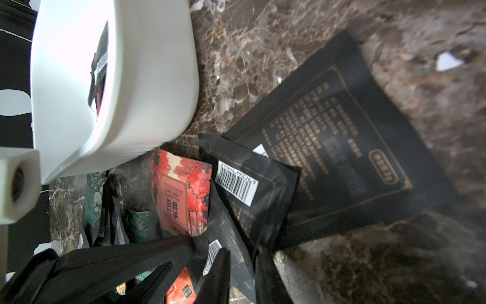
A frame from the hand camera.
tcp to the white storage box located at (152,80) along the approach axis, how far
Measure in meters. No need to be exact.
roughly 0.04 m
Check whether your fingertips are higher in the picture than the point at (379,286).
yes
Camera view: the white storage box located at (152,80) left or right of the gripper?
left
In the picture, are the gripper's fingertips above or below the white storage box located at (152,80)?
below
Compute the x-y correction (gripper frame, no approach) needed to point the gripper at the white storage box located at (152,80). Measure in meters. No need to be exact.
left by 0.05 m; up by 0.08 m
